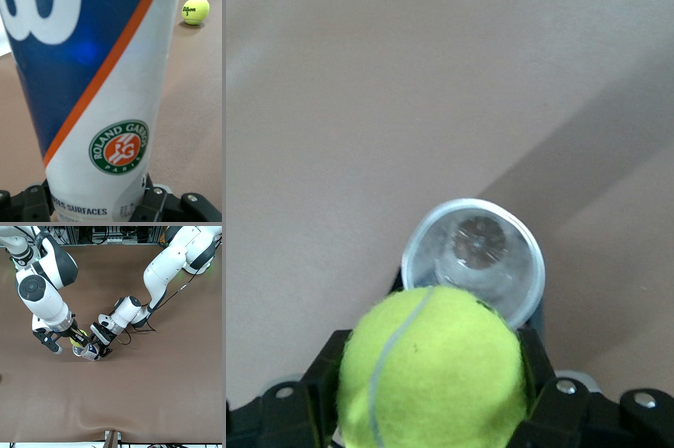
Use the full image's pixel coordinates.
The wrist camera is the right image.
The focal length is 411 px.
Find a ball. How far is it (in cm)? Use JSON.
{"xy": [430, 371], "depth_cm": 11.1}
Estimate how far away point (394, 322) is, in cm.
12.6
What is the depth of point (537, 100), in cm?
39.9
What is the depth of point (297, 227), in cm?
45.4
